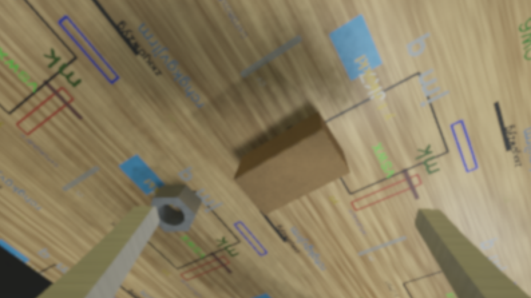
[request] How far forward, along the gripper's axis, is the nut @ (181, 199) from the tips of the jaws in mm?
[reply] 79
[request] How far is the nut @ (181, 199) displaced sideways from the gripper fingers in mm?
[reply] left: 76
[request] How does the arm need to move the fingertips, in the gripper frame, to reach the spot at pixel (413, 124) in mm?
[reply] right: 84; up: 3; forward: 89
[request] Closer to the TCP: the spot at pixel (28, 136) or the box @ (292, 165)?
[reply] box @ (292, 165)
